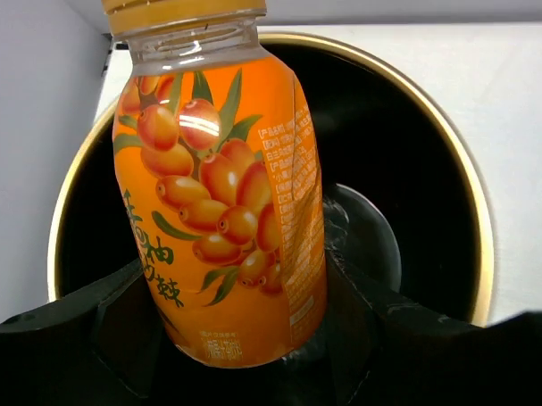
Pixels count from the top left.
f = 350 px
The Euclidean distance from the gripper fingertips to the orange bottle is 6.7 cm.
